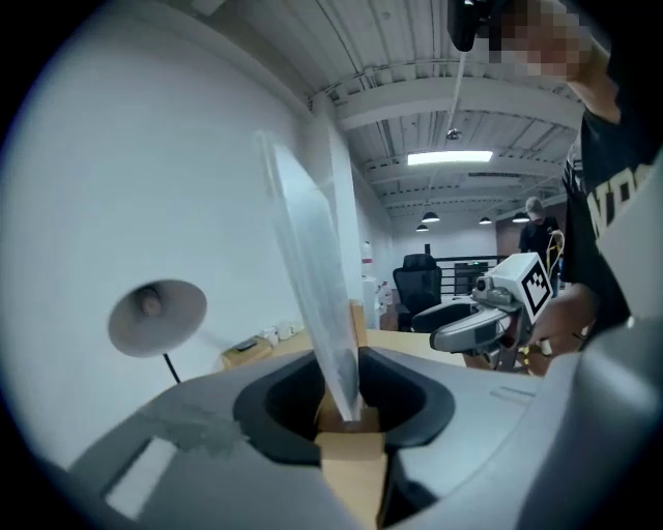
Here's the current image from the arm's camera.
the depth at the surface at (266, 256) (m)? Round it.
0.88 m.

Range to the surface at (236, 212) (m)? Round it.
0.70 m.

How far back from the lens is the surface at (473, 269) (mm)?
4337 mm.

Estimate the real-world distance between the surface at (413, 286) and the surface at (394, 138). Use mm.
2242 mm.

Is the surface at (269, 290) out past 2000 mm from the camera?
No.

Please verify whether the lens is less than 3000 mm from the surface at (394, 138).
Yes.

